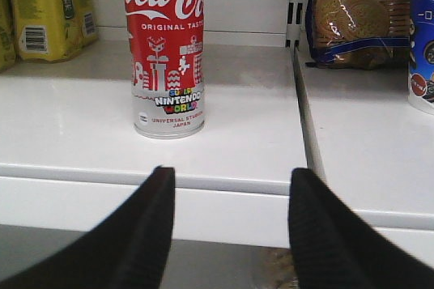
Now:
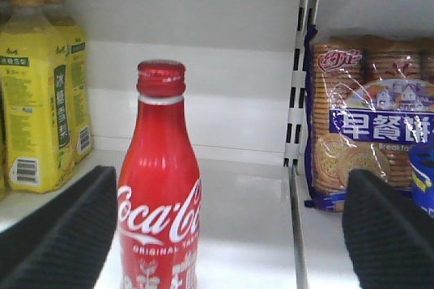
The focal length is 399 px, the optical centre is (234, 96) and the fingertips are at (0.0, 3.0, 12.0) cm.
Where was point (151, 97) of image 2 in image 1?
out of view
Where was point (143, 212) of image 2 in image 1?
out of view
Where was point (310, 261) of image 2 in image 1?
[311, 93]
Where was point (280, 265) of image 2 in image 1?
[282, 96]
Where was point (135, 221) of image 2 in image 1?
out of view
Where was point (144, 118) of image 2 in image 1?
out of view
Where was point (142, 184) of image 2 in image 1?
out of view
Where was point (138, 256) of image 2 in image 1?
[146, 33]
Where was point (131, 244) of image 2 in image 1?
[139, 23]
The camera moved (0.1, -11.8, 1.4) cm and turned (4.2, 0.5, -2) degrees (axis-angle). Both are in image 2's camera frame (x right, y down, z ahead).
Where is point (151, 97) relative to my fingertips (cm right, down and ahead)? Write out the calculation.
Match in image 1: out of view, so can't triangulate
Estimated depth ≈ 22.6 cm
Right of the camera = (x − centre x) × depth ÷ focal length = (151 − 234) × 22.6 ÷ 399 = -4.7 cm
Down from the camera = (y − centre y) × depth ÷ focal length = (97 − 96) × 22.6 ÷ 399 = 0.1 cm
From the fingertips = (right, down, depth) − fingertips = (-4.7, 0.1, 22.6) − (0.0, 3.0, 12.0) = (-4.7, -2.9, 10.6) cm
Is that point where the fingertips would close? no
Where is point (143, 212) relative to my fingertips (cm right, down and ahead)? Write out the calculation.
Match in image 1: out of view, so can't triangulate
Estimated depth ≈ 23.1 cm
Right of the camera = (x − centre x) × depth ÷ focal length = (143 − 234) × 23.1 ÷ 399 = -5.3 cm
Down from the camera = (y − centre y) × depth ÷ focal length = (212 − 96) × 23.1 ÷ 399 = 6.7 cm
From the fingertips = (right, down, depth) − fingertips = (-5.3, 6.7, 23.1) − (0.0, 3.0, 12.0) = (-5.3, 3.7, 11.1) cm
Is that point where the fingertips would close? no
